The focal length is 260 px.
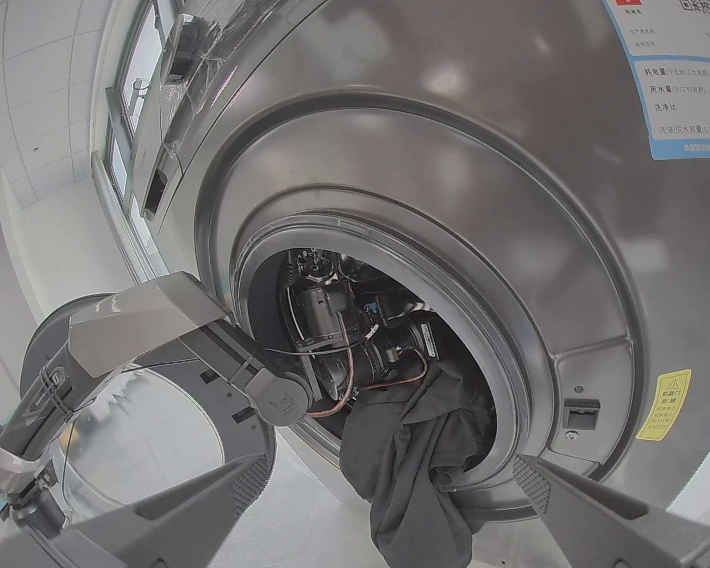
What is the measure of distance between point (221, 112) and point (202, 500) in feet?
0.72

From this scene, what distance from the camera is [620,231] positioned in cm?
7.1

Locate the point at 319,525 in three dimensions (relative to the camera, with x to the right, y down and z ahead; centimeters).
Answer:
(-10.8, 59.2, 49.0)

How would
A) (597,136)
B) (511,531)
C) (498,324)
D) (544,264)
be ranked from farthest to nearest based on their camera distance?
(511,531)
(498,324)
(544,264)
(597,136)

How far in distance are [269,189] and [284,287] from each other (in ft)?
0.54

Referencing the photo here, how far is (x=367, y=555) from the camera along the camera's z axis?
38.1 cm

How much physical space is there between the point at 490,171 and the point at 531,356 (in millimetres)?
99

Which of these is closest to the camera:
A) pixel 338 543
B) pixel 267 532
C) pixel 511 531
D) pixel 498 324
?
pixel 498 324

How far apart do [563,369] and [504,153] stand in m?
0.11

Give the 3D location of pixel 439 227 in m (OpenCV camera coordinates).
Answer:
(0.041, -0.029, 0.127)

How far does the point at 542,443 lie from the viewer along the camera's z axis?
13.5cm

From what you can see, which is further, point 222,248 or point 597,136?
point 222,248

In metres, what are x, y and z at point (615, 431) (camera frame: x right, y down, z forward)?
(0.154, 0.082, 0.094)

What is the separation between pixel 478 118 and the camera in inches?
3.47

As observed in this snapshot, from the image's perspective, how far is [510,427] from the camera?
14.3 centimetres

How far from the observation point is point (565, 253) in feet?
0.30

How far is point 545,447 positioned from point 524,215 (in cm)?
16.2

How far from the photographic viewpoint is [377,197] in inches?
5.55

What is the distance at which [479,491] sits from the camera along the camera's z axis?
0.664 feet

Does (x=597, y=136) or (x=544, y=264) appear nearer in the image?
(x=597, y=136)

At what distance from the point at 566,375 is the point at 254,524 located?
2.844 ft

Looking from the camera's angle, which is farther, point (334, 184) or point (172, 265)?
point (172, 265)

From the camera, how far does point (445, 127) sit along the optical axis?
0.10m
